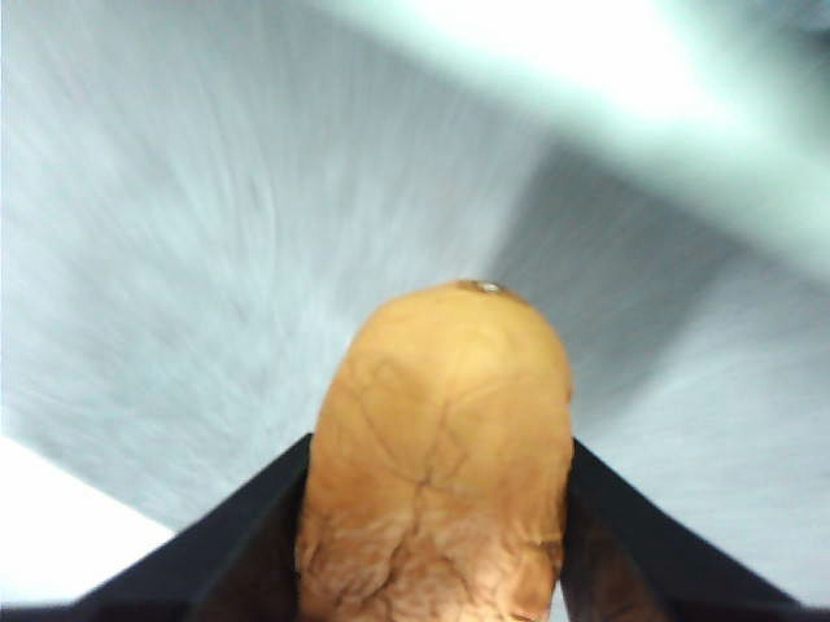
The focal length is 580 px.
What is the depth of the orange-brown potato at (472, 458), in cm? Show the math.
Physical size ≈ 4.5 cm
Opposite edges: (311, 443), (568, 467)
Size in pixels = √((568 - 311)² + (467 - 443)²) = 258 px
Distance = focal length · physical size / size in pixels = 580 · 4.5 / 258 = 10.1 cm
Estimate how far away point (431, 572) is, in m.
0.095
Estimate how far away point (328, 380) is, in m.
0.210
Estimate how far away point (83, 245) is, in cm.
21.6
